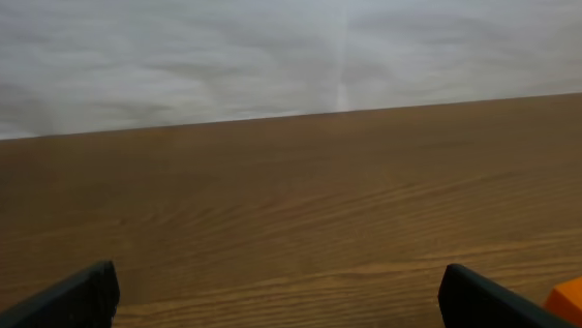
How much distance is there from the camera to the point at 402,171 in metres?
0.485

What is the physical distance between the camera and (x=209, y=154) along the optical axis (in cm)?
51.9

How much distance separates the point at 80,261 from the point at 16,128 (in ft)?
1.255

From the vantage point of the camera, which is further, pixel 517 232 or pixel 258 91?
pixel 258 91

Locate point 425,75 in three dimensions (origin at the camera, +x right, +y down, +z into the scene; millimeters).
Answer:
(268, -178, 677)

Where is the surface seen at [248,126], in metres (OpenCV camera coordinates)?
(-0.078, -0.068, 0.608)

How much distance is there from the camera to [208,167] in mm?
488

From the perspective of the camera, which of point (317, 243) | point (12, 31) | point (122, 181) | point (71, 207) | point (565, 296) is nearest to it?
point (565, 296)

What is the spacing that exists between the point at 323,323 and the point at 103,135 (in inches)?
19.47

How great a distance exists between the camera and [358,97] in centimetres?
67.0

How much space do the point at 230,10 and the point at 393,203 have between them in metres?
0.395

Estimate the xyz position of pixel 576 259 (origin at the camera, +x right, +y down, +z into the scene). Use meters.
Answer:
(0.285, 0.095, 0.346)

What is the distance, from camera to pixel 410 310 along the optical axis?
0.951ft

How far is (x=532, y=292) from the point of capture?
0.309m

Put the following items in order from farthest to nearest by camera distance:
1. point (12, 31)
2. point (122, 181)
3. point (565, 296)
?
1. point (12, 31)
2. point (122, 181)
3. point (565, 296)

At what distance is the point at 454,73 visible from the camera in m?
0.691

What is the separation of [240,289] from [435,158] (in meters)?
0.364

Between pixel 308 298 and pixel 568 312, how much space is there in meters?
0.183

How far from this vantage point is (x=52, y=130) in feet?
1.872

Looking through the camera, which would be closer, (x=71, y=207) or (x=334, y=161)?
(x=71, y=207)

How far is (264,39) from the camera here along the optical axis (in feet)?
1.889

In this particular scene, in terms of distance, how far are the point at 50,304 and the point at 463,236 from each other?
15.26 inches

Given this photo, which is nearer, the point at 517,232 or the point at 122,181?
the point at 517,232
